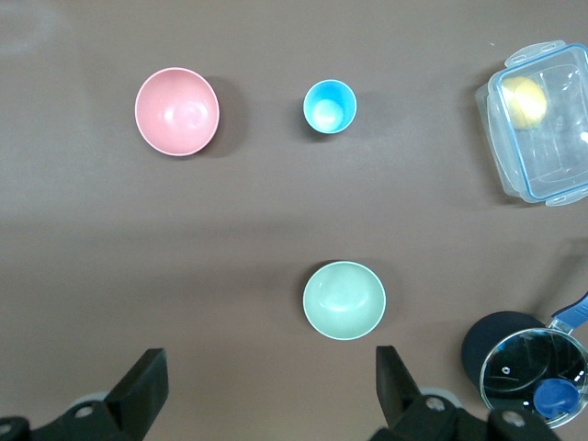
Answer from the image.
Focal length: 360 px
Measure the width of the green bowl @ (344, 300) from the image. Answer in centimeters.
I'd estimate 14.0 centimeters.
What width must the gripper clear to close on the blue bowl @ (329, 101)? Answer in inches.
Maybe 3.2 inches.
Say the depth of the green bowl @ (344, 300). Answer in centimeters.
63.7 centimeters.
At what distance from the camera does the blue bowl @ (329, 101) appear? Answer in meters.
Approximately 0.574 meters.
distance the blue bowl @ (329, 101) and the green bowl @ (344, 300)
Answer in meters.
0.343 meters
